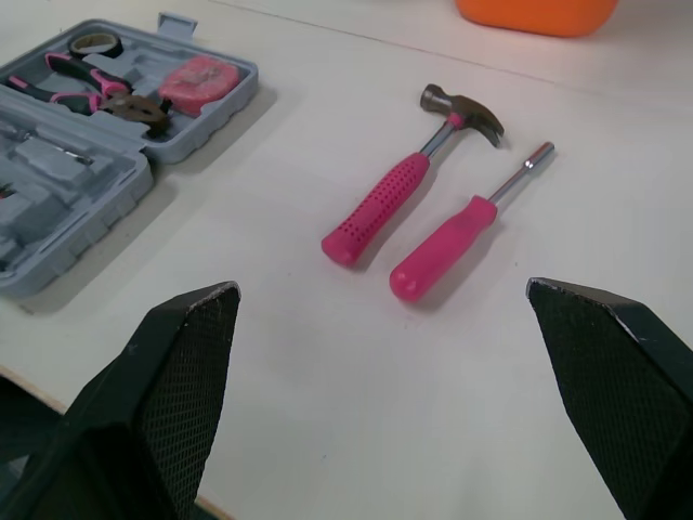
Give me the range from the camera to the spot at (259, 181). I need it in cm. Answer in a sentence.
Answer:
The spot at (259, 181) is at a depth of 29.0 centimetres.
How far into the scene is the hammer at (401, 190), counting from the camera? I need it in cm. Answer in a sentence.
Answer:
From the lens, the hammer at (401, 190) is about 27.1 centimetres away.
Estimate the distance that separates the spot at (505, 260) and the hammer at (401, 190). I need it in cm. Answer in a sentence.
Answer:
Measured in 3D, the distance from the spot at (505, 260) to the hammer at (401, 190) is 7.7 centimetres.
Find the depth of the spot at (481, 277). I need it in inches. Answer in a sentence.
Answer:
Seen from the camera, the spot at (481, 277) lies at a depth of 9.5 inches.
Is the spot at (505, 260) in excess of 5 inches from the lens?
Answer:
Yes
